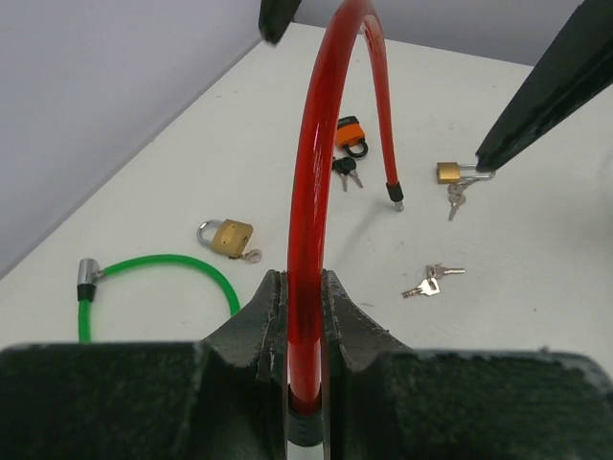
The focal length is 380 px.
Between the silver key at pixel <428, 287> and the brass padlock at pixel <233, 234>, what's the distance (mm)? about 248 mm
Let me know whether the brass padlock at pixel <233, 234> exceeds 20 mm in width. yes
What is the depth value of the silver key at pixel <428, 287> (mm)? about 420 mm
